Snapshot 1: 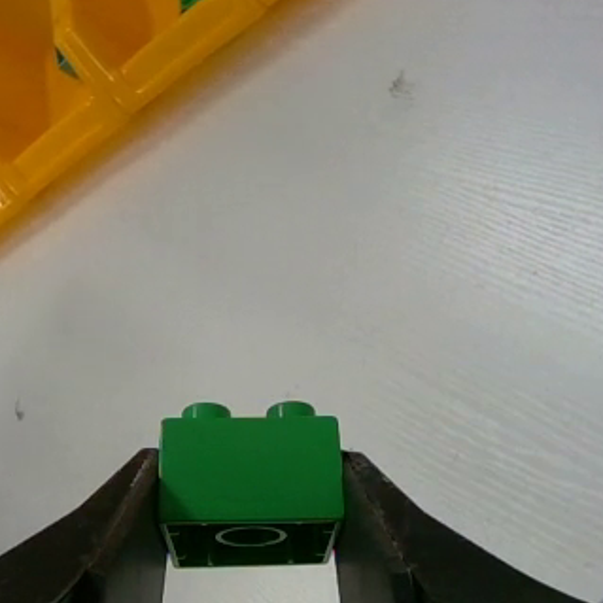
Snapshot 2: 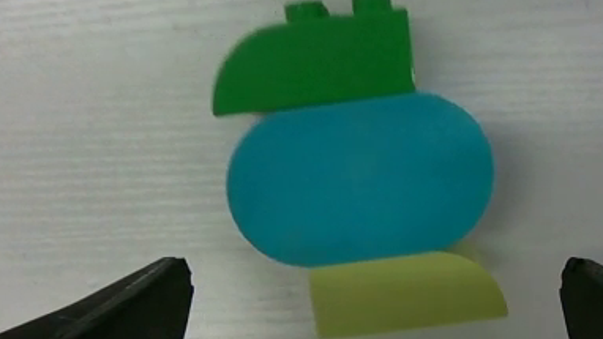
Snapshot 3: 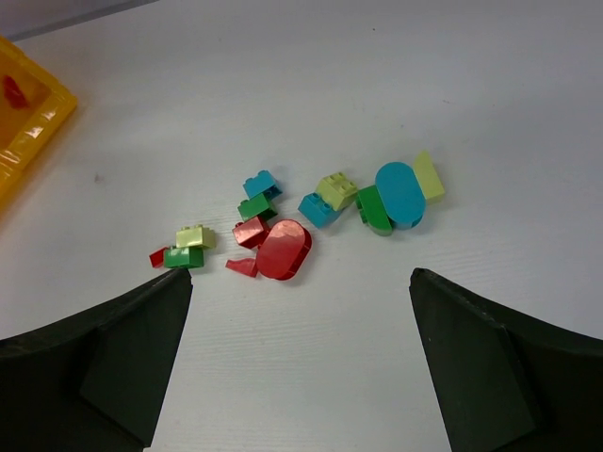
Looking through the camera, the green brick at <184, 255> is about 395 mm away.
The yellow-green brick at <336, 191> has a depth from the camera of 366 mm.
